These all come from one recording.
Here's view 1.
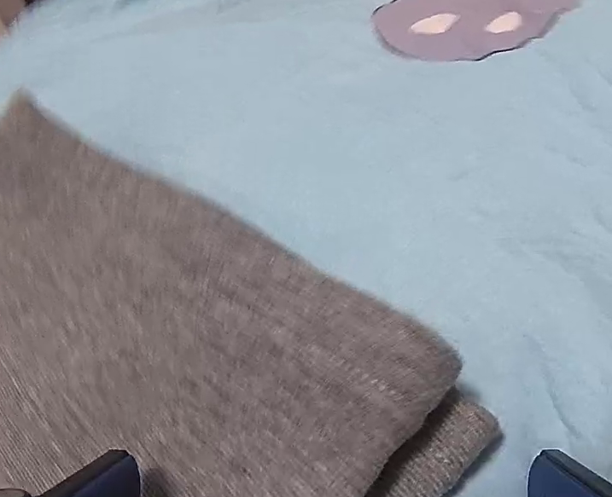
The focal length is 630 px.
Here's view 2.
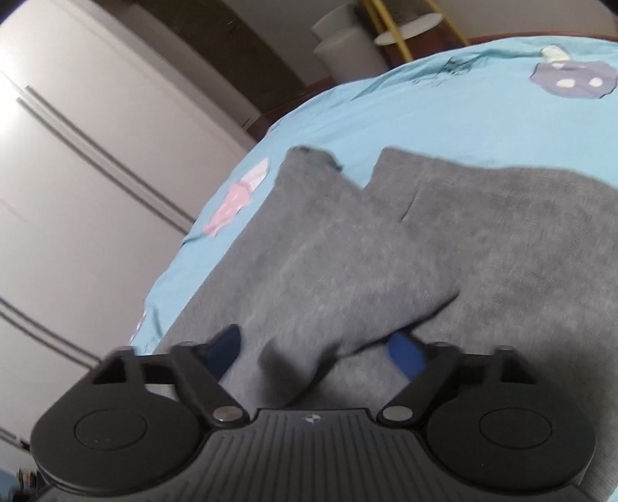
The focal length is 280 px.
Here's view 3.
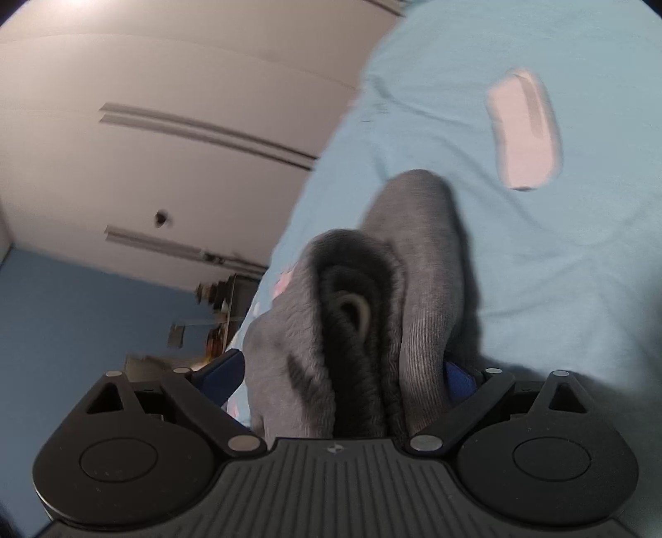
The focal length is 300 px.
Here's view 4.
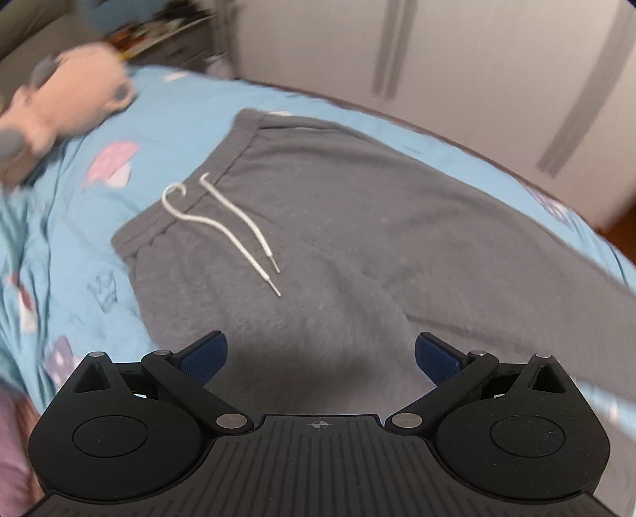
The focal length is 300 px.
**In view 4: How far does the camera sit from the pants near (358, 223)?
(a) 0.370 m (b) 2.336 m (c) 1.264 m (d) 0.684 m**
a

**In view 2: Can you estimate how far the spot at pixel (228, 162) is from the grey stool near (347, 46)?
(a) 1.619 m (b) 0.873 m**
b

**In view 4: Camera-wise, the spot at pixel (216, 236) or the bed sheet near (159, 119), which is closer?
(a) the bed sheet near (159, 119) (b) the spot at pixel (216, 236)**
b

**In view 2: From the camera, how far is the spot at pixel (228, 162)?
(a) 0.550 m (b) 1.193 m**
b

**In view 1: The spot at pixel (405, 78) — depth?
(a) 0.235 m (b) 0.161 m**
a

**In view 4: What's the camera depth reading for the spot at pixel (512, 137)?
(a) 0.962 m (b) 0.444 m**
a

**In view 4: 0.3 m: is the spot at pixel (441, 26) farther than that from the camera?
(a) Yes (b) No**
a

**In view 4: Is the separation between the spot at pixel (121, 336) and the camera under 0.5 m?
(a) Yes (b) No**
a

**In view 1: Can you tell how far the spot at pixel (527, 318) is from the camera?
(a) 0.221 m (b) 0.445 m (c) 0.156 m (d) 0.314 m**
c

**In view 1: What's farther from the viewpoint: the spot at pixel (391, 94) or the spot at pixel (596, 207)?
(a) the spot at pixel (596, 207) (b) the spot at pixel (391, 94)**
b

